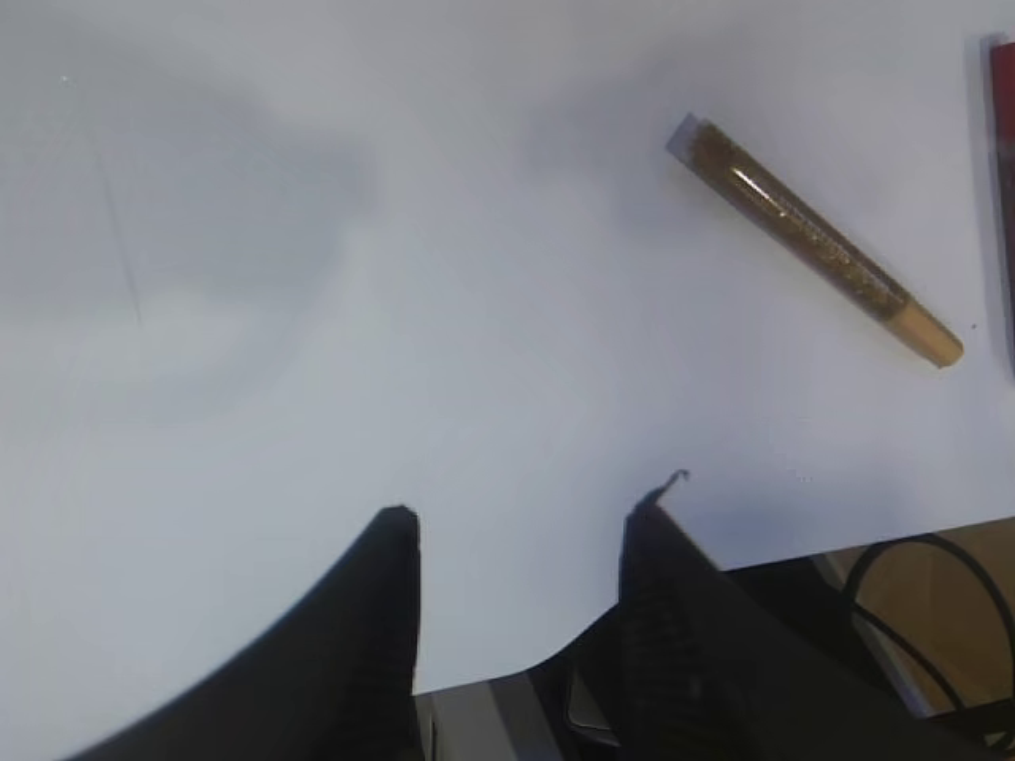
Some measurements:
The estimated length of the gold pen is 13.6 cm.
